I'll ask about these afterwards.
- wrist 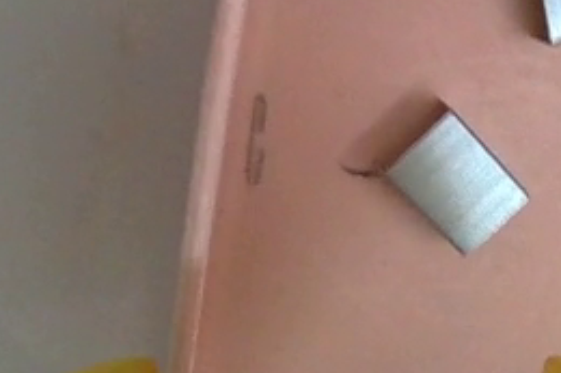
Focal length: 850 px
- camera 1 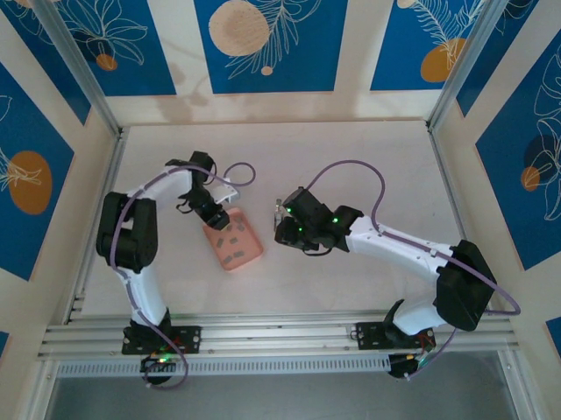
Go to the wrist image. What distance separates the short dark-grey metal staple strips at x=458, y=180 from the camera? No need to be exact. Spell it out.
twelve centimetres
